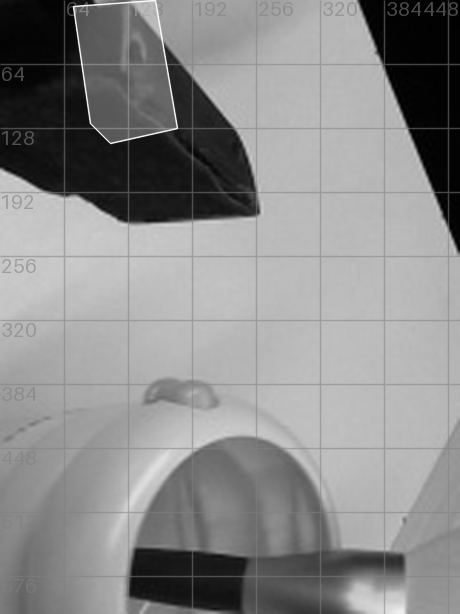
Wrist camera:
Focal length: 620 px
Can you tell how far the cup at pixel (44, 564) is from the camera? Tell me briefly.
I'd say 145 mm.

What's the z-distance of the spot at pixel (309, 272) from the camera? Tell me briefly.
Roughly 364 mm from the viewpoint.

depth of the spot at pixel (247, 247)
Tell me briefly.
It's roughly 333 mm from the lens.

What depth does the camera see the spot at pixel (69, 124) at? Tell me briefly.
It's roughly 71 mm from the lens.

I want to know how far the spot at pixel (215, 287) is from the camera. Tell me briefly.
Looks like 311 mm.

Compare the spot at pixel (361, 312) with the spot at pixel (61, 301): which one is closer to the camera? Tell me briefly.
The spot at pixel (61, 301) is the nearer one.

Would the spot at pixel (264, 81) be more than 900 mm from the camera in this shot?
No

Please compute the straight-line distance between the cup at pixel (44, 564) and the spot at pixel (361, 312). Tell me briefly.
Best guess: 281 mm.

